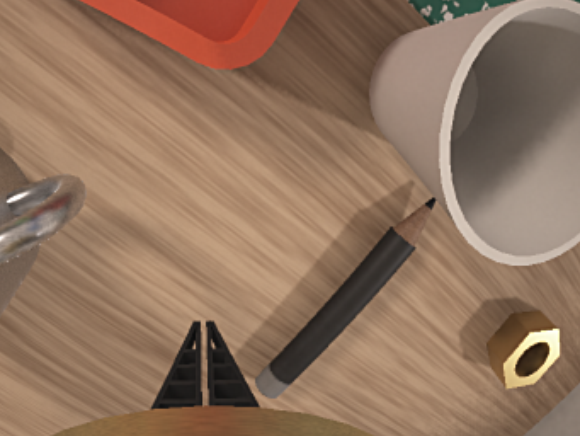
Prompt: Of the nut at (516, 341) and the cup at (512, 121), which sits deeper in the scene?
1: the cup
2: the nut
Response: 2

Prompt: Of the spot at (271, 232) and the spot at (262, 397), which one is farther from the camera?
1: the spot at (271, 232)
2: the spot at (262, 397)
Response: 2

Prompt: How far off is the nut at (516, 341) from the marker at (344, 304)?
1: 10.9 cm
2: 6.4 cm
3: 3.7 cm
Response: 1

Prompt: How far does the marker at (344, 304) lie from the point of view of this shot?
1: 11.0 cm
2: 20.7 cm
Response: 2

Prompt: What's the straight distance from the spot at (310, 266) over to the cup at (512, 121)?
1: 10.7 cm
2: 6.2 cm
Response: 1

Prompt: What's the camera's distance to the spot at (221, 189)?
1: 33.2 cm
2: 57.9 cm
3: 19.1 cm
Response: 3

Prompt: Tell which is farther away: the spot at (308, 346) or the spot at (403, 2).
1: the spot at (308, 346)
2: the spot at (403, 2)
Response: 1

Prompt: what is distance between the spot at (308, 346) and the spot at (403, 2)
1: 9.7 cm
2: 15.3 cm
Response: 2

